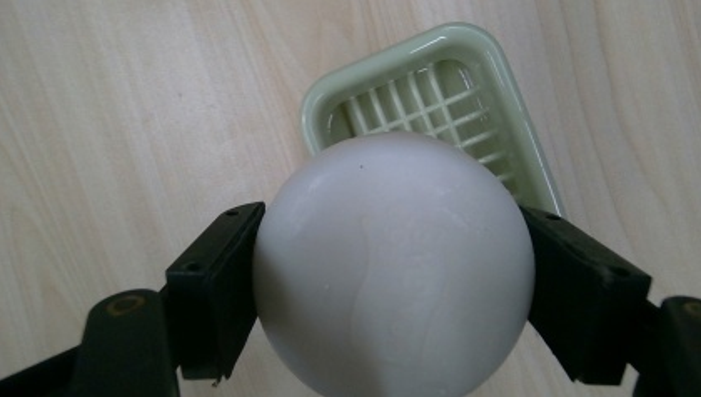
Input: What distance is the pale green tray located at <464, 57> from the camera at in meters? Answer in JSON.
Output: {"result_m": 0.143}
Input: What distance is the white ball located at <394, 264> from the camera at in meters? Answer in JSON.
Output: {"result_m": 0.073}
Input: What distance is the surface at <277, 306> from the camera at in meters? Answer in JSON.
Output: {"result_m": 0.079}
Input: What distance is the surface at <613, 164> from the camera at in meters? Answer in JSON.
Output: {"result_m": 0.171}
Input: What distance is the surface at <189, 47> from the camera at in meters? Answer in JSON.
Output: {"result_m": 0.176}
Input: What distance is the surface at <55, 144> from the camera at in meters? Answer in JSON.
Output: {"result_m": 0.183}
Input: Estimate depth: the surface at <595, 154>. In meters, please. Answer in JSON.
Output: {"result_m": 0.171}
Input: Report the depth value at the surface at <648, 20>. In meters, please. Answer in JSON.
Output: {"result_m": 0.164}
